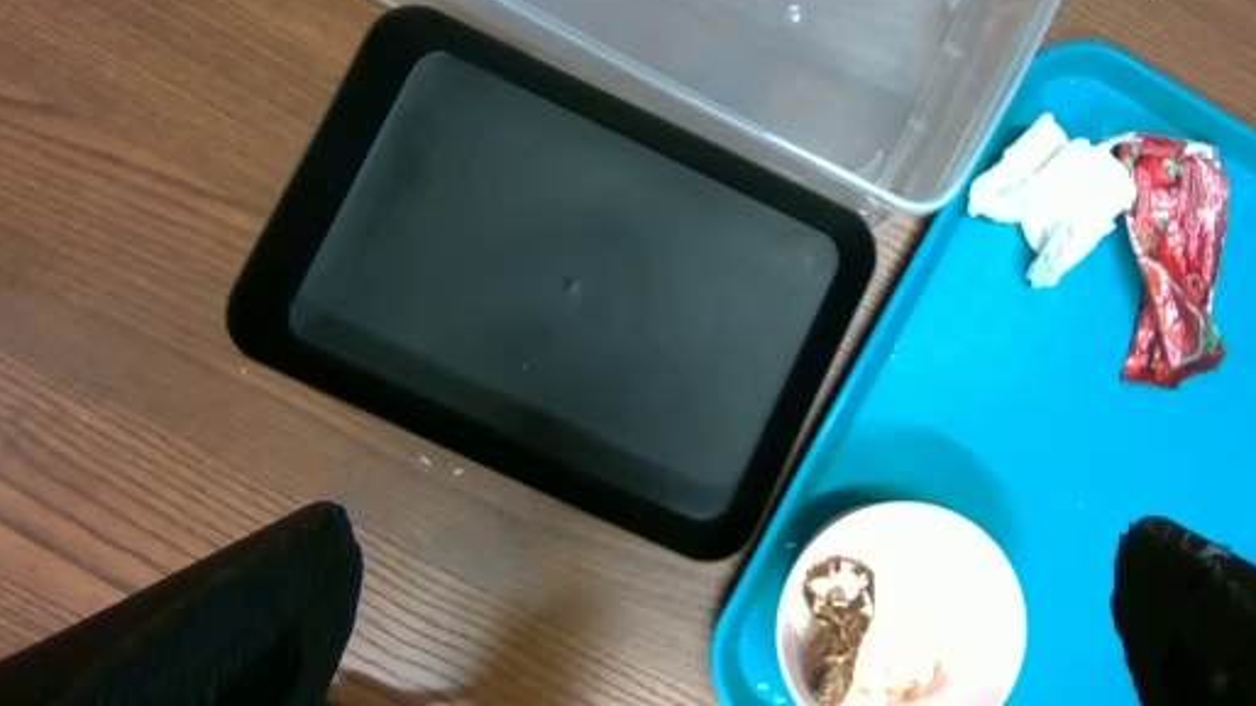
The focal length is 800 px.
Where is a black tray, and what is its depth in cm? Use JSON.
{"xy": [546, 279], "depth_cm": 41.3}
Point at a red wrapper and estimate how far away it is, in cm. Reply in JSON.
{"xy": [1174, 167], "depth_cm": 42.1}
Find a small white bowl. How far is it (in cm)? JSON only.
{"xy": [946, 585], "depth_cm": 40.0}
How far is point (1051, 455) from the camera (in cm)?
43.1
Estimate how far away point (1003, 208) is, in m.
0.419
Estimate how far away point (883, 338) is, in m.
0.420
